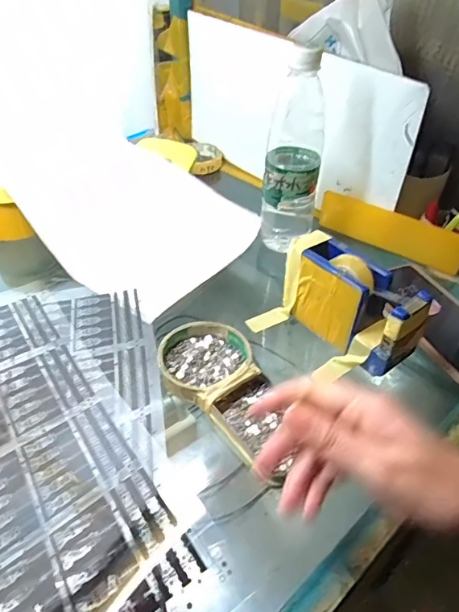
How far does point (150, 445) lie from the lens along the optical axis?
319mm

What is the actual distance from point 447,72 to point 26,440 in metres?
0.67

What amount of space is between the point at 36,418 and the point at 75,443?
53 millimetres

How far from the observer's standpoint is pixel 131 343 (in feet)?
1.43

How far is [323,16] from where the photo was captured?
0.60 m

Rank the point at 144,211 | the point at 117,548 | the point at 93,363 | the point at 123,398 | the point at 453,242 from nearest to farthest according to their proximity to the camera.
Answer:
the point at 117,548
the point at 123,398
the point at 93,363
the point at 453,242
the point at 144,211

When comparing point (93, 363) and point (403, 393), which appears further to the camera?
point (403, 393)

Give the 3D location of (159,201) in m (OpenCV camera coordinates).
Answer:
(-0.095, -0.140, 0.607)

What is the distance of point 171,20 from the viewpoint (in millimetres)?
724

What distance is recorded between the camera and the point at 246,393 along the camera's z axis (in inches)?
15.58

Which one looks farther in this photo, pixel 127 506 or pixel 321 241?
pixel 321 241

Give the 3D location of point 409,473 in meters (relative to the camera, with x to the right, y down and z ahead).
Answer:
(0.091, 0.084, 0.228)

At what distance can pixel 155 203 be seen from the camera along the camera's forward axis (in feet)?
1.99

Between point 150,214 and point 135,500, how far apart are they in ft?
1.32

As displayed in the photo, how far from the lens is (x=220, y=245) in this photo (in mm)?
562

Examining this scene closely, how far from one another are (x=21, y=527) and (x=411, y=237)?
507 millimetres

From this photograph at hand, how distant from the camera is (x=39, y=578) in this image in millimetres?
253

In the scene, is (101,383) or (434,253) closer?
(101,383)

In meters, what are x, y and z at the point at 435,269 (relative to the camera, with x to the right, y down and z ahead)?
(0.257, -0.046, 0.566)

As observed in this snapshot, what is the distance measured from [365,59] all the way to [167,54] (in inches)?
13.44

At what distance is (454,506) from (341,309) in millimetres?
218

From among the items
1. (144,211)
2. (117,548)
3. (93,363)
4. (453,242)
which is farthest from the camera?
(144,211)

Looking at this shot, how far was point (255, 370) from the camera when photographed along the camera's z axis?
395 millimetres
